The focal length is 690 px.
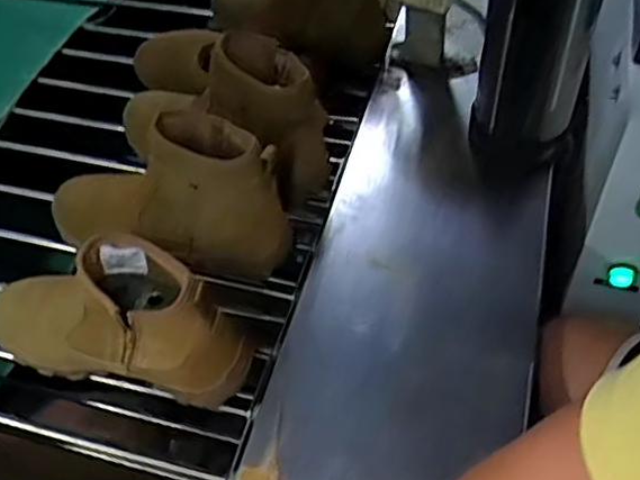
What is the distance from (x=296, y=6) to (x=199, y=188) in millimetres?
453

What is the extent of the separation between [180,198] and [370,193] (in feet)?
0.748

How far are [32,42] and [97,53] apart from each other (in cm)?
9.8

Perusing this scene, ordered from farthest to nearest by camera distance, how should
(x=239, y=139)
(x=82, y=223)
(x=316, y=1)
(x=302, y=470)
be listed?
(x=316, y=1)
(x=82, y=223)
(x=239, y=139)
(x=302, y=470)

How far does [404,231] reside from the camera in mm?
815

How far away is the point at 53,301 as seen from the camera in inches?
26.60

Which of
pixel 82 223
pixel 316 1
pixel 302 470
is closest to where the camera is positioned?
pixel 302 470

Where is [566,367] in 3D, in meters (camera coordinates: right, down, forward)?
(0.238, 0.123, 0.669)

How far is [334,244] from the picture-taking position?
2.557 feet

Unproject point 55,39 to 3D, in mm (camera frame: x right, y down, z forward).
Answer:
(-423, -320, 1108)

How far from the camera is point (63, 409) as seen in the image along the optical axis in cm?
108.0

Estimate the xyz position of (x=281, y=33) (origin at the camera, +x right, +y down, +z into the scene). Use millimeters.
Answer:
(-61, -331, 1106)

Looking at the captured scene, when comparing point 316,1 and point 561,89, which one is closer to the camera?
point 561,89

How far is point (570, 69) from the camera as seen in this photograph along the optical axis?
2.378ft

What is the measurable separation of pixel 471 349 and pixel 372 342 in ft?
0.316

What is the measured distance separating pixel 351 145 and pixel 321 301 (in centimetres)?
23.3

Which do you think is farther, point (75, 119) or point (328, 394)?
point (75, 119)

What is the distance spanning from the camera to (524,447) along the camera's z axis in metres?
0.373

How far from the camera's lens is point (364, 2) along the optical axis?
92.7cm

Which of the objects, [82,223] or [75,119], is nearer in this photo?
[82,223]

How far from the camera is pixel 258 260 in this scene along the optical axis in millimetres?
758

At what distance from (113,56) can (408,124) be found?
489 mm

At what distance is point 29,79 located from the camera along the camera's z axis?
3.369 feet
